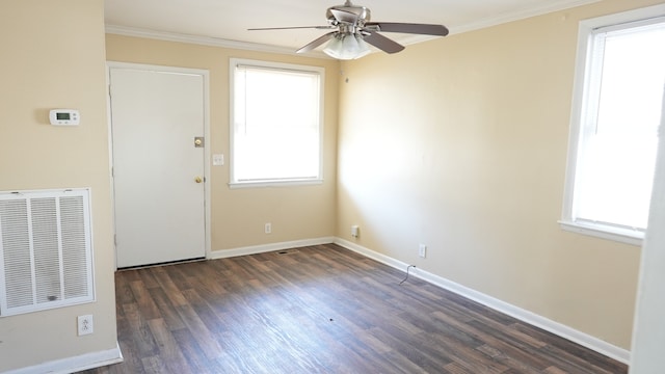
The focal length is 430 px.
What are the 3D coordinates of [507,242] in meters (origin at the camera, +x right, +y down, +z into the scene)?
(1.47, 0.47, 3.61)

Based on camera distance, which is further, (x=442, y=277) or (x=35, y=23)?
(x=442, y=277)

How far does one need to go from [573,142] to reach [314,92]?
126 inches

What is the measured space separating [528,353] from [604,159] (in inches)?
57.3

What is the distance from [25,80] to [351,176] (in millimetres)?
3692

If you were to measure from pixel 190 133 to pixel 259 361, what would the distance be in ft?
9.02

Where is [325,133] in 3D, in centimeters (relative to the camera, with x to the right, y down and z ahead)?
(-9, -70, 559)

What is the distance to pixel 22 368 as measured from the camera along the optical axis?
251cm

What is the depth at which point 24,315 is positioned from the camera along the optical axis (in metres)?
2.49

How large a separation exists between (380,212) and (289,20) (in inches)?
92.9

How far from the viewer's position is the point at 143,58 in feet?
14.3

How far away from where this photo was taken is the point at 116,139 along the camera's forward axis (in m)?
4.32

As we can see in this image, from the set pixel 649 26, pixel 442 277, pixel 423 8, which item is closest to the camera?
pixel 649 26

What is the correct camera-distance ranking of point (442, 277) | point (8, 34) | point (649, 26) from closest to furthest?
point (8, 34)
point (649, 26)
point (442, 277)

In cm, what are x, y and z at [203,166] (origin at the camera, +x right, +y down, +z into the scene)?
(-144, -23, 479)

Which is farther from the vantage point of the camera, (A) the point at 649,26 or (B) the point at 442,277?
(B) the point at 442,277

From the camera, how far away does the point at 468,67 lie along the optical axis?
384cm

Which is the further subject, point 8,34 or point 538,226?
point 538,226

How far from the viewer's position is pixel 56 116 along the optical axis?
2.44 m

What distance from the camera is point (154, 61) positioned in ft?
14.5

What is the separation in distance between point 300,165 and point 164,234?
1.83 meters

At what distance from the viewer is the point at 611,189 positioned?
2973 mm

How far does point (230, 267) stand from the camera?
15.4 ft
